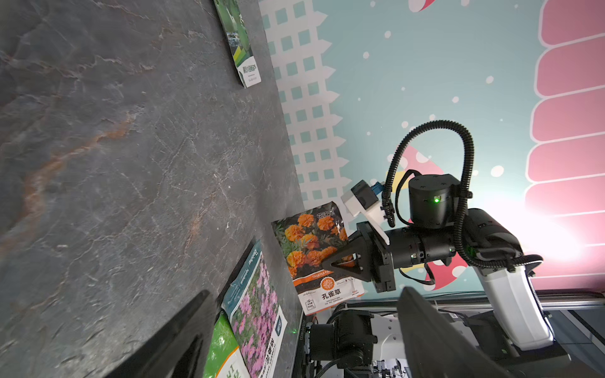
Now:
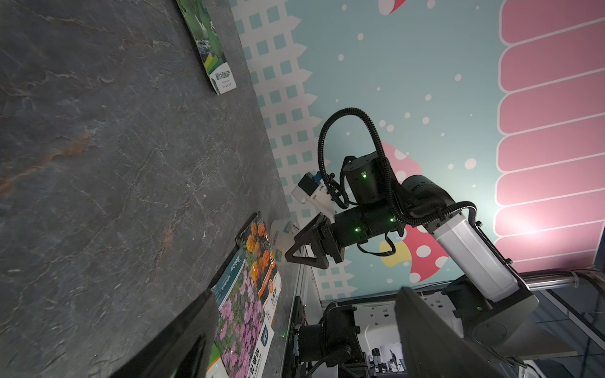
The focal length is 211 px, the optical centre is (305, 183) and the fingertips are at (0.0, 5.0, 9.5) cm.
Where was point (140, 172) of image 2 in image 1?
[174, 159]
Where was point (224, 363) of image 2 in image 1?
[242, 355]
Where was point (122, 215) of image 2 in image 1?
[156, 200]
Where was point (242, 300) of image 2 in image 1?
[259, 292]
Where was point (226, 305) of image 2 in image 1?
[245, 299]
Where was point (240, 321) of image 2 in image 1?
[257, 314]
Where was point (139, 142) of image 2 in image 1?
[173, 129]
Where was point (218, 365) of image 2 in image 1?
[237, 356]
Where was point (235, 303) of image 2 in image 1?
[253, 296]
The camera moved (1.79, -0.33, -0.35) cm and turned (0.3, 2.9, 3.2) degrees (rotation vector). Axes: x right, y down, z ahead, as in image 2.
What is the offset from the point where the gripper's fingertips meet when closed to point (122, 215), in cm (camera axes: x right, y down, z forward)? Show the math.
Same point in image 1: (156, 200)
Lens distortion: small
Without the rotation = (156, 200) rotated by (-0.3, -2.9, -3.2) degrees = (141, 211)
Shift in x = 141 - 122 = 19 px
Pixels from centre = 141 - 305 = -164 px
Depth = (focal length * move right - pixels from centre * move ahead) / shift = (211 * 1.79 - (-164) * (-0.35)) / 19 = (377.69 - 57.4) / 19 = 320.29 / 19 = 16.9 cm
Right of the camera ~ -14.7 cm
Down from the camera ~ 2.4 cm
Offset = (right, down, depth) - fingertips = (-14.7, 2.4, 16.9) - (0.0, 5.0, 9.5) = (-14.7, -2.6, 7.4) cm
Between the fingers? no
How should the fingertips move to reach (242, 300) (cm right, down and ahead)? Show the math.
Same point in image 1: (259, 292)
Lens distortion: small
Without the rotation = (259, 292) rotated by (-0.3, -2.9, -3.2) degrees = (254, 297)
Shift in x = 254 - 242 = 12 px
Pixels from centre = 254 - 305 = -51 px
Depth = (focal length * move right - pixels from centre * move ahead) / shift = (211 * 1.79 - (-51) * (-0.35)) / 12 = (377.69 - 17.85) / 12 = 359.84 / 12 = 30.0 cm
Right of the camera ~ -9.0 cm
Down from the camera ~ 15.5 cm
Offset = (right, down, depth) - fingertips = (-9.0, 15.5, 30.0) - (0.0, 5.0, 9.5) = (-9.0, 10.5, 20.5) cm
Between the fingers? no
